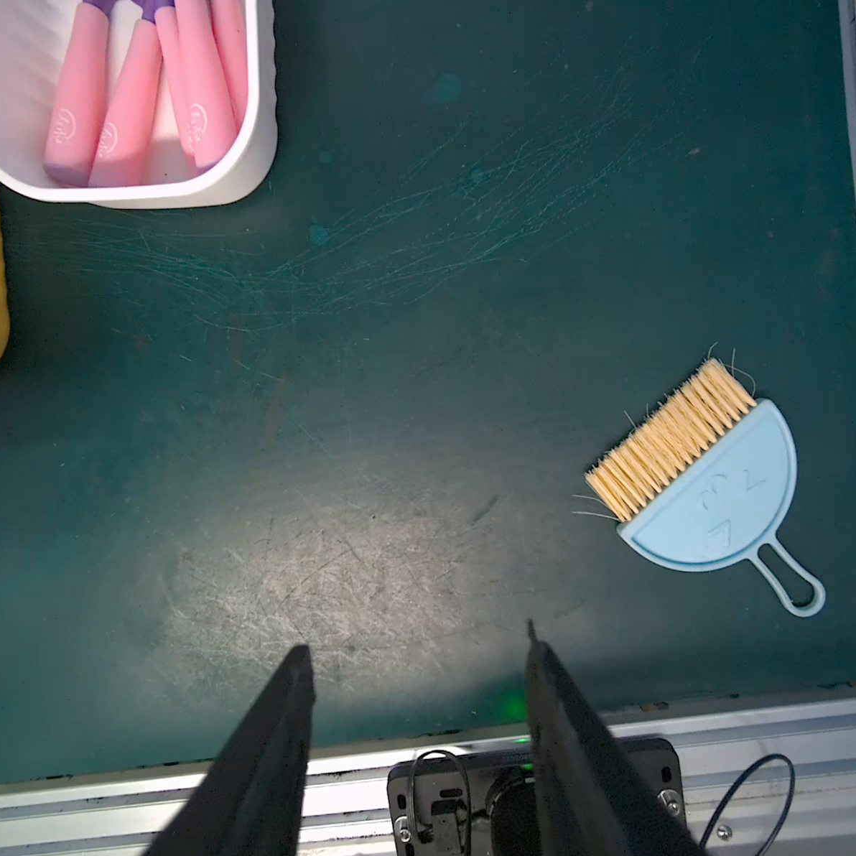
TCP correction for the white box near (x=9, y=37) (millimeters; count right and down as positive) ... -237, -142
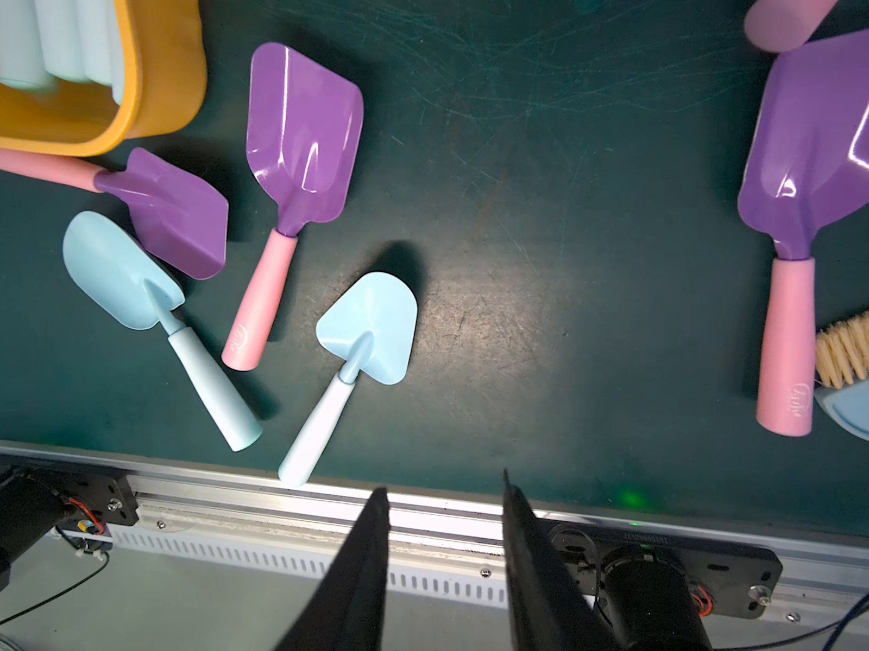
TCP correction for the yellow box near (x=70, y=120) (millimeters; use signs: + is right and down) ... -217, -84
